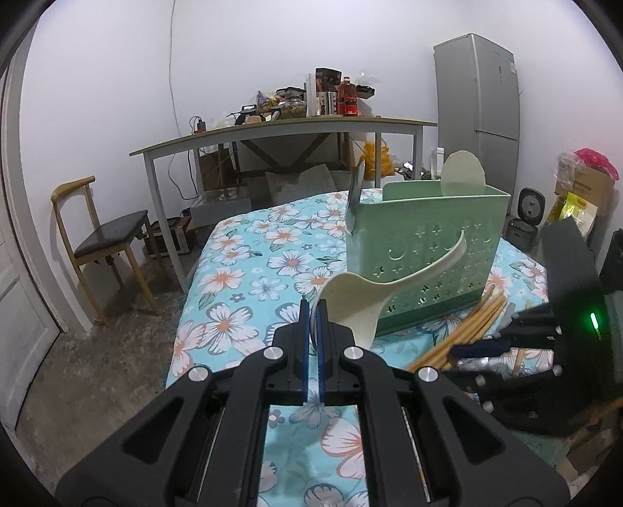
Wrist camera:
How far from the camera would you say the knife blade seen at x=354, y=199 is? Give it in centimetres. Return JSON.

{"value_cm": 16.5}

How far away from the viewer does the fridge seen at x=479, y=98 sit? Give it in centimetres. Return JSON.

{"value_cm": 126.2}

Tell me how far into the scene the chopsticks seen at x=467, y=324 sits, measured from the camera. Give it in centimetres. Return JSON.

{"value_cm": 21.8}

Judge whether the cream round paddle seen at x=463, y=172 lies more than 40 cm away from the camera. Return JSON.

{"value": false}

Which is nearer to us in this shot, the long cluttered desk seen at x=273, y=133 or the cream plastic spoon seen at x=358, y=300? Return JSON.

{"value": "cream plastic spoon"}

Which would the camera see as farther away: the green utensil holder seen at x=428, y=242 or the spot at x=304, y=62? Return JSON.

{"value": "spot at x=304, y=62"}

